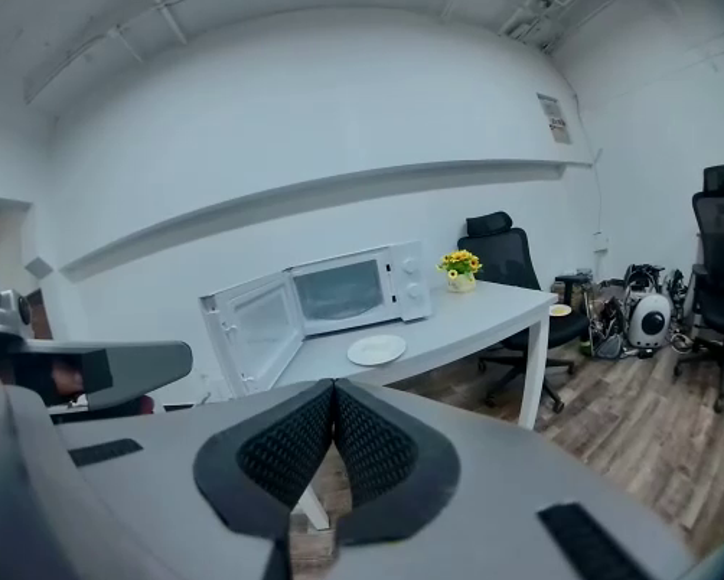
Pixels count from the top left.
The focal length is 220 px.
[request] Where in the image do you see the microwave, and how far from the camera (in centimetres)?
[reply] (343, 287), 95 cm
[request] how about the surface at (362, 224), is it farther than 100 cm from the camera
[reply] yes
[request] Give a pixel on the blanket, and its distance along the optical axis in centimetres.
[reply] The camera can't see the blanket from here.
